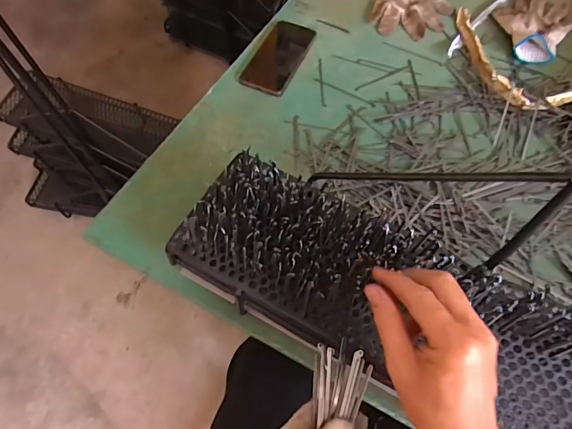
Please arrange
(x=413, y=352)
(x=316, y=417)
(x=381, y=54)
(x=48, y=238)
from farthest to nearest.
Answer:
(x=48, y=238) → (x=381, y=54) → (x=316, y=417) → (x=413, y=352)

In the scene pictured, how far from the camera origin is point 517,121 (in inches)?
24.15

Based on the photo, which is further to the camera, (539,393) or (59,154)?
(59,154)

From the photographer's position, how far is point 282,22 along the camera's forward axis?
27.67 inches

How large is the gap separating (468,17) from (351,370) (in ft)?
2.236

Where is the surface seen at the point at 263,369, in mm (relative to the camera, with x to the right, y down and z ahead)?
(-32, 216, 552)

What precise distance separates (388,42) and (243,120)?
1.012 ft

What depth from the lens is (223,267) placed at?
40.6cm

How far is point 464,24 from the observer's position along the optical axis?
718 mm

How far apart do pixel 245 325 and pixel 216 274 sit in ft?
0.284

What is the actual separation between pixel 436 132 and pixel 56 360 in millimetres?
1062

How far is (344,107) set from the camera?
62.6cm

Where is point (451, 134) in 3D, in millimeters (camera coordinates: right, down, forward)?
(253, -123, 604)

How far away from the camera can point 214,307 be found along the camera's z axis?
1.510ft

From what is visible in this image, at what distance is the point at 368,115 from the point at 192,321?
2.371ft

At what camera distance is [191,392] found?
1000 mm

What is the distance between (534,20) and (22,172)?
58.28 inches

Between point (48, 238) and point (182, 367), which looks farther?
point (48, 238)

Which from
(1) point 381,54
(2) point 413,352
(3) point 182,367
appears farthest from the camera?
(3) point 182,367

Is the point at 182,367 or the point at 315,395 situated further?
the point at 182,367

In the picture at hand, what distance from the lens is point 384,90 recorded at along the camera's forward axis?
648mm

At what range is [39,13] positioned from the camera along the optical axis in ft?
5.217

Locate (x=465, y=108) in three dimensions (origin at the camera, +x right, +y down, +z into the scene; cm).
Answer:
(28.5, -16.8, 62.9)
